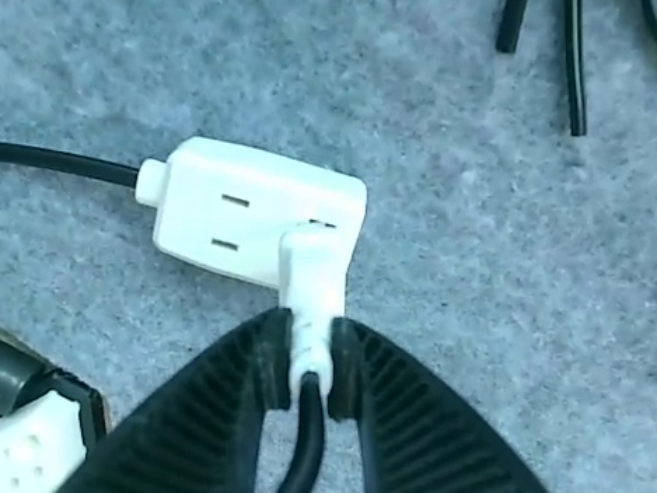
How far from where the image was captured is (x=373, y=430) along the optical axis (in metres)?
0.098

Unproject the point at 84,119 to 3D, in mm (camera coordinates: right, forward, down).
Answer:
(-63, 167, -33)

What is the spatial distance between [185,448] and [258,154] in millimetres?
80

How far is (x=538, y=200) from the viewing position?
0.164 meters

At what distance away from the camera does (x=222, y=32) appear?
6.12 inches

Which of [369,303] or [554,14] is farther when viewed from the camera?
[369,303]

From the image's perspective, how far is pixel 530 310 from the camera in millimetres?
175

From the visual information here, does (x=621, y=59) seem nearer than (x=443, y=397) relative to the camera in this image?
No

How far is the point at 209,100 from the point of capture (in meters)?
0.162

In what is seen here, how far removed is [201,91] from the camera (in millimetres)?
161

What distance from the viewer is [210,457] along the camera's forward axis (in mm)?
92

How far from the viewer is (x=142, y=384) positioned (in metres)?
0.195

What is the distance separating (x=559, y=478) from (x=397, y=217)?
97 mm

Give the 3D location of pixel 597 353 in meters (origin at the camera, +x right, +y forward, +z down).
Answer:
(0.076, 0.178, 0.030)

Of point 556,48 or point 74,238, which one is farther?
point 74,238

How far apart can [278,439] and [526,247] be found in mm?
95

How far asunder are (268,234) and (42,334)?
0.272ft

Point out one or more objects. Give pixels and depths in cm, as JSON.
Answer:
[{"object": "white outlet socket", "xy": [250, 217], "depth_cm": 15.3}, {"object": "white two-prong plug", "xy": [311, 283], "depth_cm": 13.2}]
